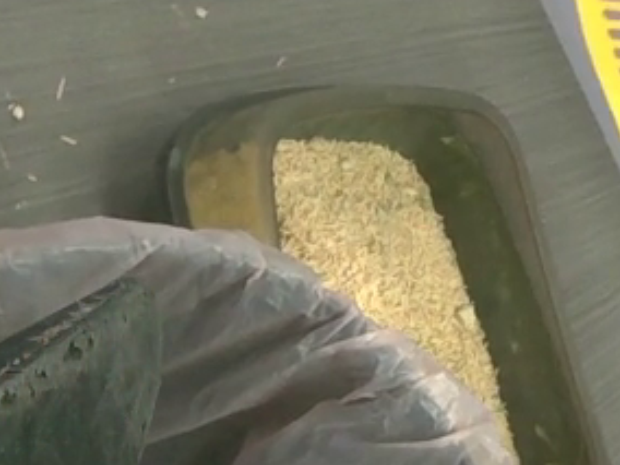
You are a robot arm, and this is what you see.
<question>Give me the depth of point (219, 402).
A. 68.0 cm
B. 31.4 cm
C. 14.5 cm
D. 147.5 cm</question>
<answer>B. 31.4 cm</answer>
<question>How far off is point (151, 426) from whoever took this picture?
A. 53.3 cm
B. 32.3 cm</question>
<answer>B. 32.3 cm</answer>
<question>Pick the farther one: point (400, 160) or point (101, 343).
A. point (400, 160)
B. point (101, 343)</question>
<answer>A. point (400, 160)</answer>
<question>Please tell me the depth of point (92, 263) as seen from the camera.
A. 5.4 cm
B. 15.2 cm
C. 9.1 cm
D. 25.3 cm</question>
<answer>D. 25.3 cm</answer>
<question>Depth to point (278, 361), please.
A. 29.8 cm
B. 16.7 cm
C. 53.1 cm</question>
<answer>A. 29.8 cm</answer>
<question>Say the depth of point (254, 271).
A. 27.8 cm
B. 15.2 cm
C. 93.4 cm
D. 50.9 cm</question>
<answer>A. 27.8 cm</answer>
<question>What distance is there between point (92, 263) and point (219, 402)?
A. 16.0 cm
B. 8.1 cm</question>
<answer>B. 8.1 cm</answer>
